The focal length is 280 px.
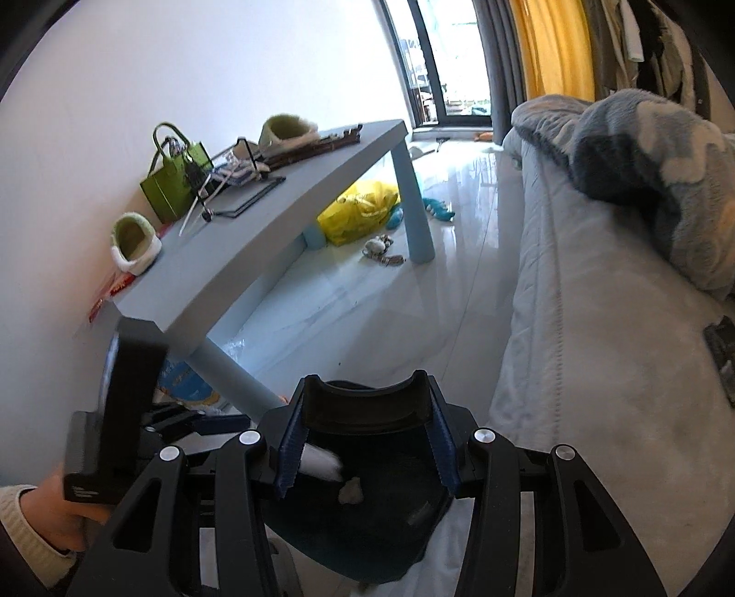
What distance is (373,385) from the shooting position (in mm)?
659

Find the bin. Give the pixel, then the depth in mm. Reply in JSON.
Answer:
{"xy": [368, 519], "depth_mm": 431}

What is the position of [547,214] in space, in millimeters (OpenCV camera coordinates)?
(220, -117, 277)

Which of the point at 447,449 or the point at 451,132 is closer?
the point at 447,449

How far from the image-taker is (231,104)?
68.0cm

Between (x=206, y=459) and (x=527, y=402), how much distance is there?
20.0 cm

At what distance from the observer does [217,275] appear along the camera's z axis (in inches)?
11.61

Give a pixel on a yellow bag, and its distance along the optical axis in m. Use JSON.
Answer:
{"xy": [359, 209], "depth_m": 1.026}

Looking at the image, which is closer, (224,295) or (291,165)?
(224,295)

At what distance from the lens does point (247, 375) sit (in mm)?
386

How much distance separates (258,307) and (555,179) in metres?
0.965

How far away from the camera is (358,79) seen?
121.4 centimetres

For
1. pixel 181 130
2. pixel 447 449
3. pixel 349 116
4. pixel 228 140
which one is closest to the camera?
pixel 447 449

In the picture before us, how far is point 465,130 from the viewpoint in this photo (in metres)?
1.653

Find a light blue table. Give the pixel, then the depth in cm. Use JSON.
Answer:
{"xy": [276, 230], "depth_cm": 35.1}

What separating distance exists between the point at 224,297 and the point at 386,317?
53.4cm

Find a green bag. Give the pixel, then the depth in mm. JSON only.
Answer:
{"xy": [172, 184], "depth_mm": 518}

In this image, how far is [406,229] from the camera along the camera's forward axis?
33.40 inches

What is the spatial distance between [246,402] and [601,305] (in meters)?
0.441

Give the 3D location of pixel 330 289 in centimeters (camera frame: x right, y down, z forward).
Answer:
(-12.0, -7.0, 93.5)

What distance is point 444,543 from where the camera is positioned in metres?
0.155
